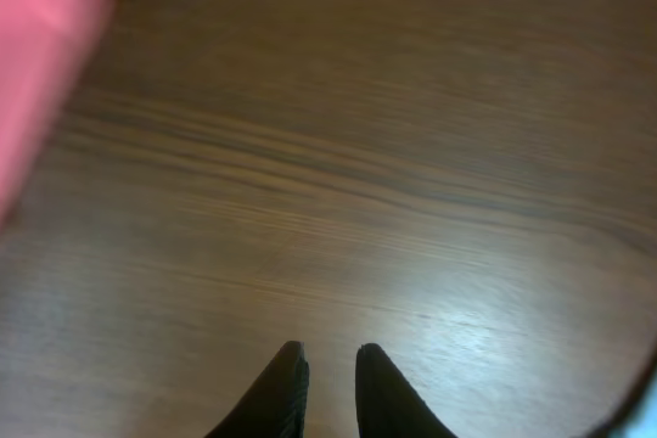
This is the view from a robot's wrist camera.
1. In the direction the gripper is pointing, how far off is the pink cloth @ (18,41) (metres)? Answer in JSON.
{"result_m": 0.159}
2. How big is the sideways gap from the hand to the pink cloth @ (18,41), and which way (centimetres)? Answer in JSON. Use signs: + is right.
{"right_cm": -16.9}
